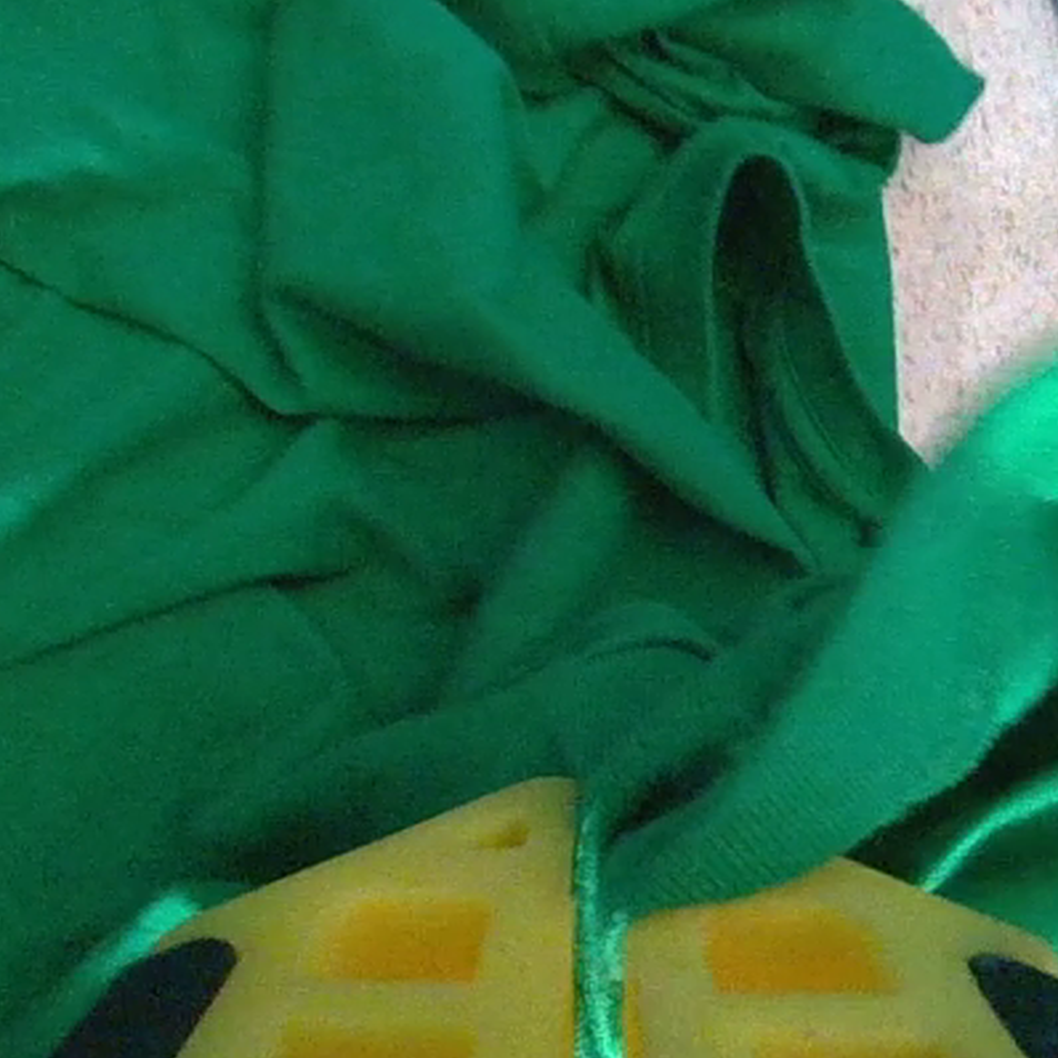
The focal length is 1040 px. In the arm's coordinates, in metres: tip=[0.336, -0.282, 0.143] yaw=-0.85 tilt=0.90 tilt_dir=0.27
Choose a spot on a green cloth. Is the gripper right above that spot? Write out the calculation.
Green cloth: at (315, 397)
Spot straight below the gripper: (340, 815)
Error right in the image ~ -0.006 m
Error up in the image ~ 0.078 m
Image right, in the arm's axes = (cos(yaw), sin(yaw)) = (cos(-0.85), sin(-0.85)) = (0.660, -0.751)
Image up, in the arm's axes = (-sin(yaw), cos(yaw)) = (0.751, 0.660)
Move = error right * image right + error up * image up = -0.006 * (0.660, -0.751) + 0.078 * (0.751, 0.660) = (0.055, 0.056) m
New position = tip + move = (0.336, -0.282) + (0.055, 0.056) = (0.391, -0.226) m
Length of the move = sqrt(0.055**2 + 0.056**2) = 0.078 m
Lined up (within 0.02 m)? 0.078 >= 0.02, so no
